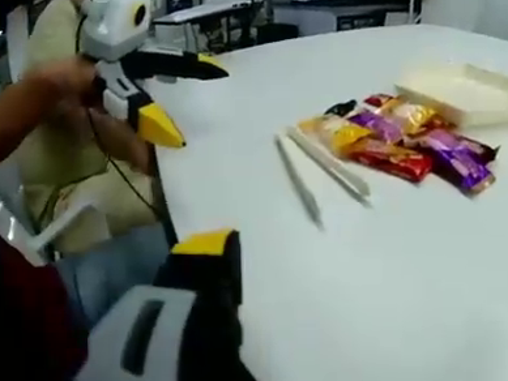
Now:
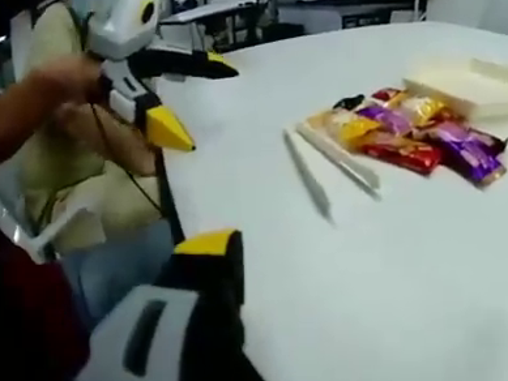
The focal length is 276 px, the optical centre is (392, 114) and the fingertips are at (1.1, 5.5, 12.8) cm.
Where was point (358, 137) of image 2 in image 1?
[349, 144]
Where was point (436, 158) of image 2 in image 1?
[427, 166]
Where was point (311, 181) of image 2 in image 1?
[302, 187]
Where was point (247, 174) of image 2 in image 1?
[239, 176]
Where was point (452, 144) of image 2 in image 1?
[442, 152]
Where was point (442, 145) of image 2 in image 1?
[432, 153]
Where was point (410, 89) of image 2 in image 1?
[402, 95]
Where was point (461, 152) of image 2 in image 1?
[451, 160]
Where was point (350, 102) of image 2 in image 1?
[342, 108]
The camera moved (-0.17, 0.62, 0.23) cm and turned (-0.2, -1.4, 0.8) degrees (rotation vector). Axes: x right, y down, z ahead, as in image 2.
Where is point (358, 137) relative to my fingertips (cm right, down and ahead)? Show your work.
Match in image 1: (349, 144)
Lens distortion: small
With the camera's turn undone = (349, 144) rotated by (0.2, 1.4, -0.8) degrees = (356, 143)
Shift in y = 143 − 137 = 6 px, too small to triangulate
Depth by eye ≈ 26.4 cm
Right of the camera = (x − centre x) × depth / focal length = (358 − 392) × 26.4 / 276 = -3.3 cm
Down from the camera = (y − centre y) × depth / focal length = (137 − 114) × 26.4 / 276 = 2.2 cm
Offset = (right, down, depth) − fingertips = (-3.3, 2.2, 26.4) − (1.1, 5.5, 12.8) = (-4.4, -3.3, 13.6) cm
Between the fingers? no
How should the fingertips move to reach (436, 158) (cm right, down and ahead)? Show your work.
Match in image 1: (427, 166)
Lens distortion: small
With the camera's turn undone = (427, 166) rotated by (0.2, 1.4, -0.8) degrees = (435, 165)
Shift in y = 165 − 158 = 7 px, too small to triangulate
Depth by eye ≈ 23.7 cm
Right of the camera = (x − centre x) × depth / focal length = (436 − 392) × 23.7 / 276 = 3.8 cm
Down from the camera = (y − centre y) × depth / focal length = (158 − 114) × 23.7 / 276 = 3.8 cm
Offset = (right, down, depth) − fingertips = (3.8, 3.8, 23.7) − (1.1, 5.5, 12.8) = (2.7, -1.7, 10.9) cm
Between the fingers? no
